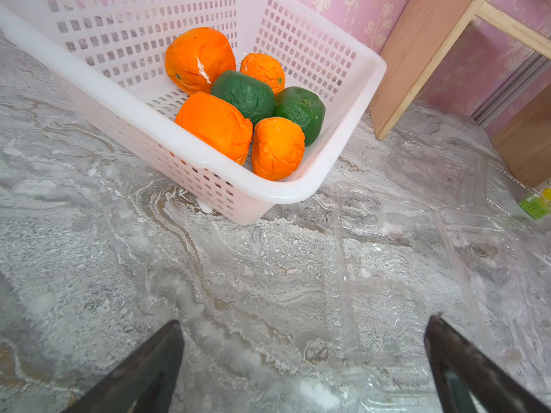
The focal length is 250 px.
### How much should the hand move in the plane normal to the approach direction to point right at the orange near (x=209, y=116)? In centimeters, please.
left by 8.3 centimeters, up by 4.4 centimeters

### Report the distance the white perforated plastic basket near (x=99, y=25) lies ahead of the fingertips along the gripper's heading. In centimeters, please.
roughly 20.9 centimeters

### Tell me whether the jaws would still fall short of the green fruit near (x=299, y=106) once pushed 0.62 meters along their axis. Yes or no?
no

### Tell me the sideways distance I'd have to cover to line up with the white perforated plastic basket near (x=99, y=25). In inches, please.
left by 7.6 inches

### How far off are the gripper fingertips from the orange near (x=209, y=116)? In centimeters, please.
roughly 18.2 centimeters

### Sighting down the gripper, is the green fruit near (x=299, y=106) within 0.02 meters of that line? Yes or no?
no

